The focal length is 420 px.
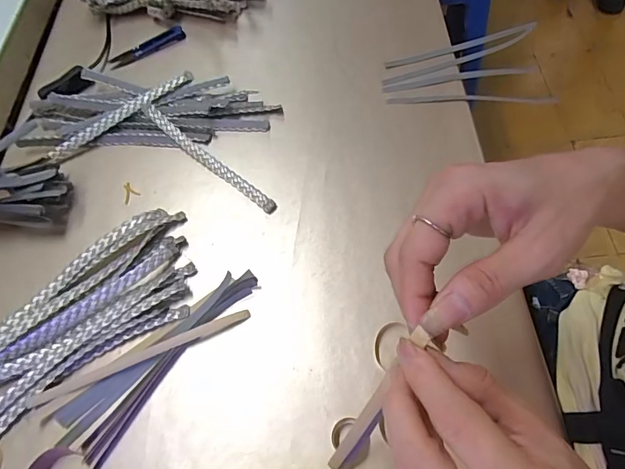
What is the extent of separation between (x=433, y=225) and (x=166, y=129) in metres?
0.375

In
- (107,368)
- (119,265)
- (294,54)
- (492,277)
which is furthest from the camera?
(294,54)

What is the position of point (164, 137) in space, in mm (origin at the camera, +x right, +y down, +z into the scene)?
(-161, -107, 474)

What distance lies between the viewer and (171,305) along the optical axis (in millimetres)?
387

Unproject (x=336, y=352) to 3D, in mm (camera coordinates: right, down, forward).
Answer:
(21, 99, 350)

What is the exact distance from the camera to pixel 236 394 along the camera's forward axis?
0.346 metres

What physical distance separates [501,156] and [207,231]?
1.143 meters

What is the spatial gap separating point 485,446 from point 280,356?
0.231m

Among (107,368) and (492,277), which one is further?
(107,368)

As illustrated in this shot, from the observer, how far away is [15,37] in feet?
1.896

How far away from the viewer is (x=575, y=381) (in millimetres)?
333

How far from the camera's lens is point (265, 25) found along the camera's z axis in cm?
55.8

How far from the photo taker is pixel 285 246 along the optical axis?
404mm

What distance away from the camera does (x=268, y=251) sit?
0.404 meters

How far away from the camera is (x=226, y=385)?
13.79 inches

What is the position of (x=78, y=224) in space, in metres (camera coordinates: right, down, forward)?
(-0.239, -0.010, 0.452)

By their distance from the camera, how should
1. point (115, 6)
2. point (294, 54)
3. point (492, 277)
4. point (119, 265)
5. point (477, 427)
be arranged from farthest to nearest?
point (115, 6)
point (294, 54)
point (119, 265)
point (492, 277)
point (477, 427)

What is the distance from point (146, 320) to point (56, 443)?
0.110 meters

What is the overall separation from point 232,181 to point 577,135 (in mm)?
1257

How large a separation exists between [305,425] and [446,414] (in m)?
0.201

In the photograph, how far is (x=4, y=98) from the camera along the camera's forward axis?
0.587 metres

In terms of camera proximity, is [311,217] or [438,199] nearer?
[438,199]

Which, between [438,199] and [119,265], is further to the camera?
[119,265]
